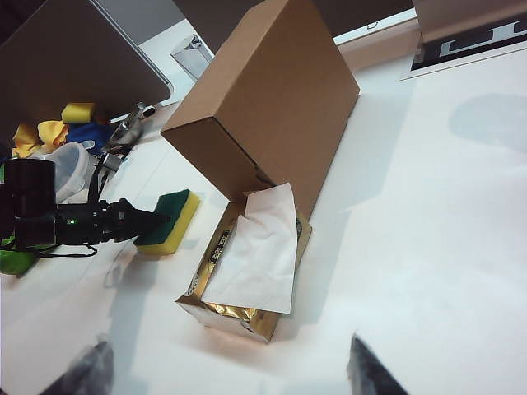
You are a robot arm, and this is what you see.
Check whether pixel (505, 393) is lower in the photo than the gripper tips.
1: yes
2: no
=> 1
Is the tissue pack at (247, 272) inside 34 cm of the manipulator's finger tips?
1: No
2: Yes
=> 2
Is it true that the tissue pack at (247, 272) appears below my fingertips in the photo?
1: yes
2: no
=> 2
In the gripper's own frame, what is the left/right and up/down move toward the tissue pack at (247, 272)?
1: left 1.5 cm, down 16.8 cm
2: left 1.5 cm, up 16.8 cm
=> 1
